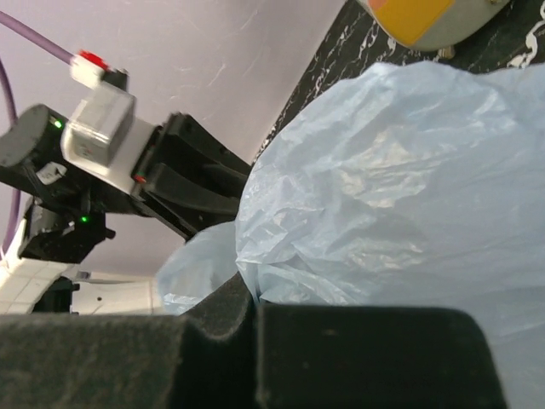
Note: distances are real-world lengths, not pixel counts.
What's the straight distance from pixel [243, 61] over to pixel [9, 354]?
approx 80.7cm
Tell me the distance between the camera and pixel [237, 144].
Maybe 88.5cm.
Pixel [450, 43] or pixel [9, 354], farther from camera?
Pixel [450, 43].
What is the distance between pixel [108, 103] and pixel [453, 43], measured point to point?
Close to 46.5cm.
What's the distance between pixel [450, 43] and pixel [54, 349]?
Estimated: 57.9cm.
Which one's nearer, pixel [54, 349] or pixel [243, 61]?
Pixel [54, 349] is nearer.
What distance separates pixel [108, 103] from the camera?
Pixel [108, 103] sits about 23.3cm away.
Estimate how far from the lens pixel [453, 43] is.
Roughly 49.5cm.
